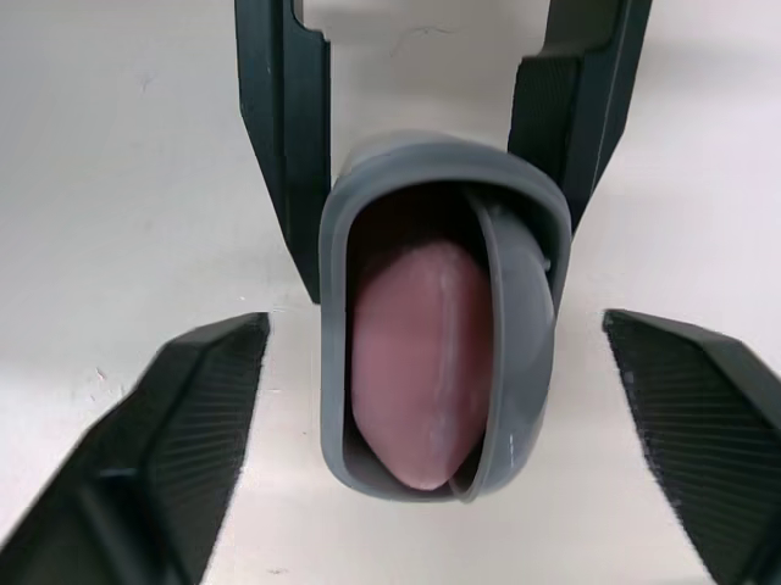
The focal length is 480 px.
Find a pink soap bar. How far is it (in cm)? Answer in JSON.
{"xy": [421, 323], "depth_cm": 6.8}
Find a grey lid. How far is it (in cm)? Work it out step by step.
Pixel: (519, 206)
Edge pixels: (322, 305), (553, 334)
Size in pixels = √((553 − 322)² + (334 − 305)²) = 233 px
Real size ≈ 3.6 cm
Depth = focal length × real size ÷ size in pixels = 480 × 3.6 ÷ 233 = 7.4 cm
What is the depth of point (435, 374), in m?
0.066
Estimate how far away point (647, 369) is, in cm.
8.5
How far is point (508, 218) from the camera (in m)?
0.073
